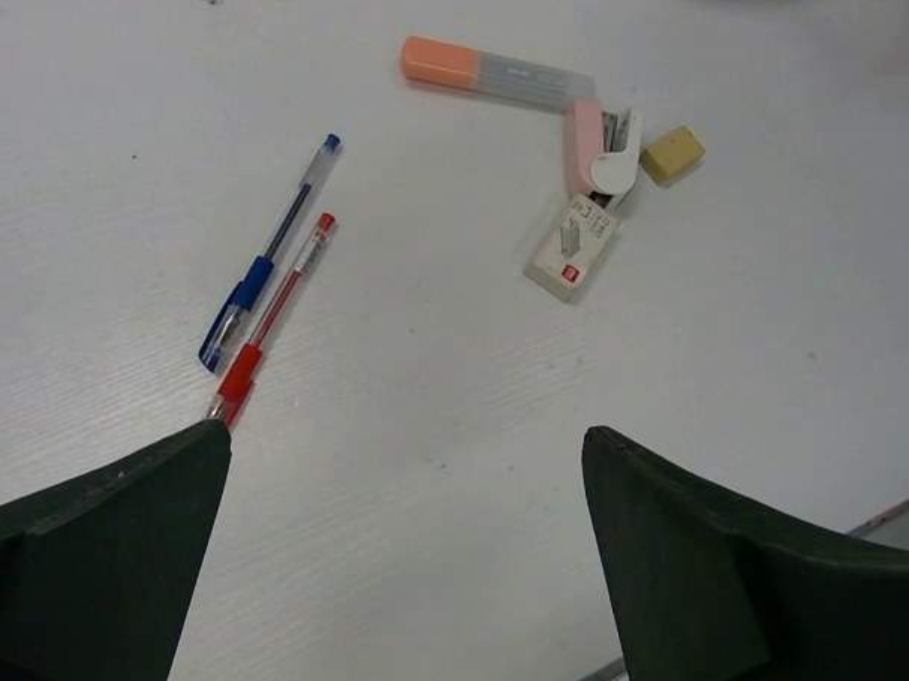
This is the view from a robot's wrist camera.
If one sentence says the blue pen at pixel x=247, y=291 is not left of centre and another says the blue pen at pixel x=247, y=291 is not right of centre, which sentence is wrong, the second or the first? the first
Which way should I push the blue pen at pixel x=247, y=291 to get it farther from the white eraser: left or right, from the camera's view? left
Tap the red pen at pixel x=231, y=395 on its right side, camera view. Does the red pen at pixel x=231, y=395 end up closer or farther, relative to the white eraser? farther
